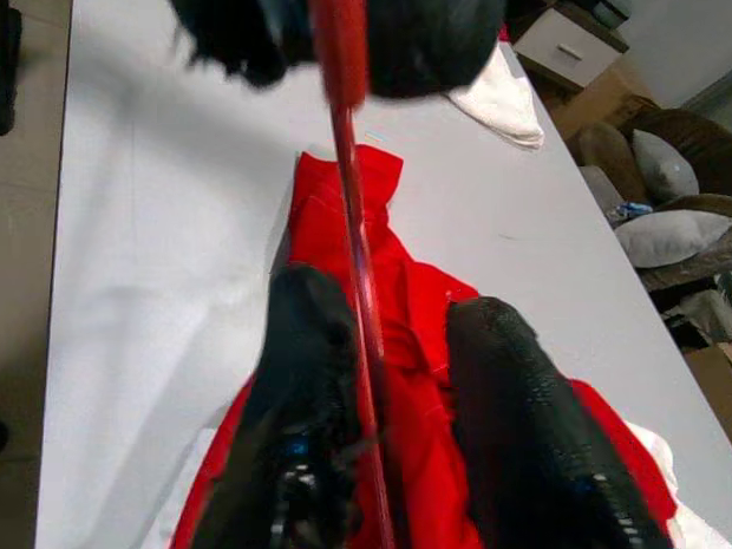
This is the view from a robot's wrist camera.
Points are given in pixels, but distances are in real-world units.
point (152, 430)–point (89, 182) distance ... 16 cm.
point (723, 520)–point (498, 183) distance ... 41 cm.
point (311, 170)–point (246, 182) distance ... 6 cm.
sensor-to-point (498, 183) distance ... 58 cm.
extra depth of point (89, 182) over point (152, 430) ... 5 cm.
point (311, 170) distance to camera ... 40 cm.
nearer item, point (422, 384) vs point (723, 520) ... Point (422, 384).
